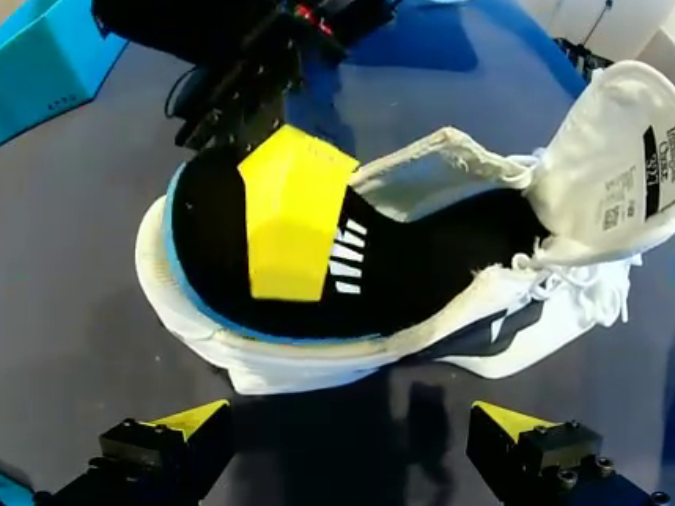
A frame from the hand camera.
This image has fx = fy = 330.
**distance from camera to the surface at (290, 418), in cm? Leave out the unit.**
17.6

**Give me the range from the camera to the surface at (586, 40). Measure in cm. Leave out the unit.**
146.2

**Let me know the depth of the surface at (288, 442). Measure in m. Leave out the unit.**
0.170

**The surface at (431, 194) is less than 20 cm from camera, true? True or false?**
true

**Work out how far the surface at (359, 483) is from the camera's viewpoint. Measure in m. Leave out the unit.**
0.161

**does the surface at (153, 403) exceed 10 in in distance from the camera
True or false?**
false

